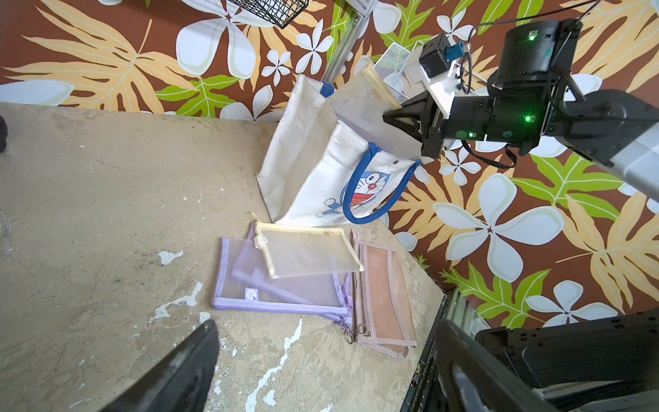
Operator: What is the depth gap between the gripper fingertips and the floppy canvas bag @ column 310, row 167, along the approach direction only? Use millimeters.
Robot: 327 mm
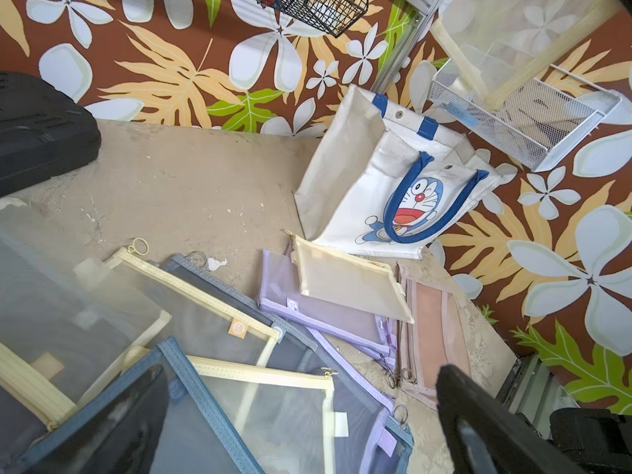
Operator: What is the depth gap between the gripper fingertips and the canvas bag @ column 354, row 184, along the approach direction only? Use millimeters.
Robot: 347 mm
